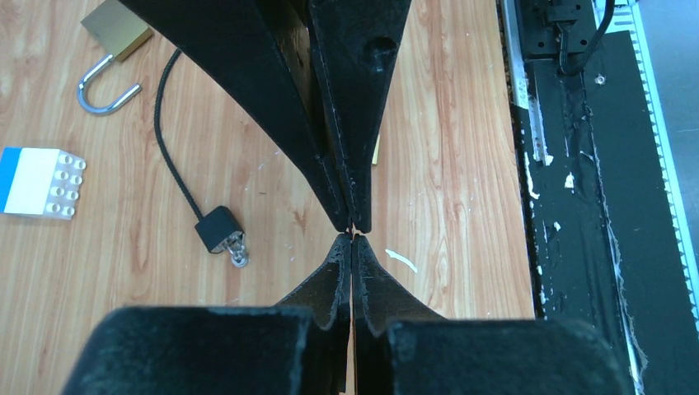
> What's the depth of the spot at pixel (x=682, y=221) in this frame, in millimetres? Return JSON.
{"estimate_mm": 305}
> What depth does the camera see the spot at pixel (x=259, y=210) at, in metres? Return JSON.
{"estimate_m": 0.340}
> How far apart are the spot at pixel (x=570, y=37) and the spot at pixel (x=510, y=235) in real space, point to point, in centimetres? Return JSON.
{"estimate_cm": 20.6}
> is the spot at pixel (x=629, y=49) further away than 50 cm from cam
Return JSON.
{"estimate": false}
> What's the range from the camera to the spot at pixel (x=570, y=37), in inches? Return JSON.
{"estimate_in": 13.6}
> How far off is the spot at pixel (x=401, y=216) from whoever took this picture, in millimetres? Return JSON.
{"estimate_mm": 328}
